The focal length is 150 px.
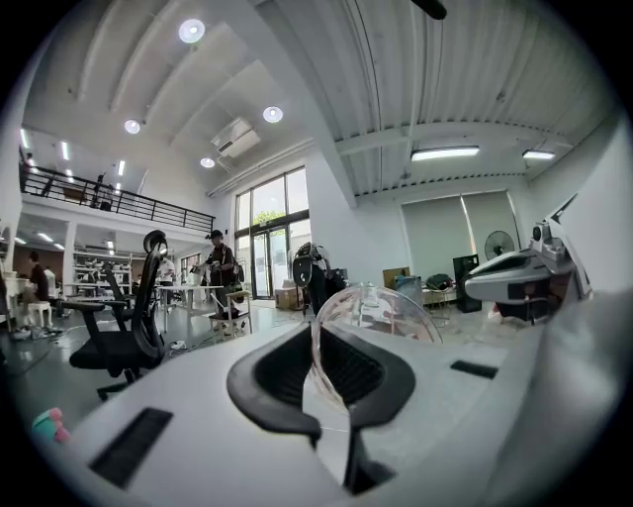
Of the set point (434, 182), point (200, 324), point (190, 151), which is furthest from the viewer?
point (190, 151)

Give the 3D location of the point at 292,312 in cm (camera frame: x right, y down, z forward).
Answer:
(-51.9, 141.9, 318.4)

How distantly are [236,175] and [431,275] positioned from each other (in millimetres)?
7112

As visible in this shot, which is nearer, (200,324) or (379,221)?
(200,324)

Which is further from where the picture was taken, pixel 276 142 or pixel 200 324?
pixel 276 142

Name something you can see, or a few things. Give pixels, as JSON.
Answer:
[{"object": "pitcher", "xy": [382, 307]}]

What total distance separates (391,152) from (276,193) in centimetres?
413.9

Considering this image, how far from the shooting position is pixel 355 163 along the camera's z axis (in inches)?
96.33

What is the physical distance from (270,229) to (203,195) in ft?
12.636

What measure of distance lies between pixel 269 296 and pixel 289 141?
5.416 meters

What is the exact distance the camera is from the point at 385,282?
317.8 cm

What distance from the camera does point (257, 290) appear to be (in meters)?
5.102

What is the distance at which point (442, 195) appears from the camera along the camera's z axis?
2923mm

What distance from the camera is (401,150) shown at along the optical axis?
2.025 meters

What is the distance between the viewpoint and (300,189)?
4.806 m

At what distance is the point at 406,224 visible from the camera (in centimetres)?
333.7

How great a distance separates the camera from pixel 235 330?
2.032 metres

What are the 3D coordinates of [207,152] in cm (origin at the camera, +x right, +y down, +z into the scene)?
(-433.8, -392.8, 454.8)
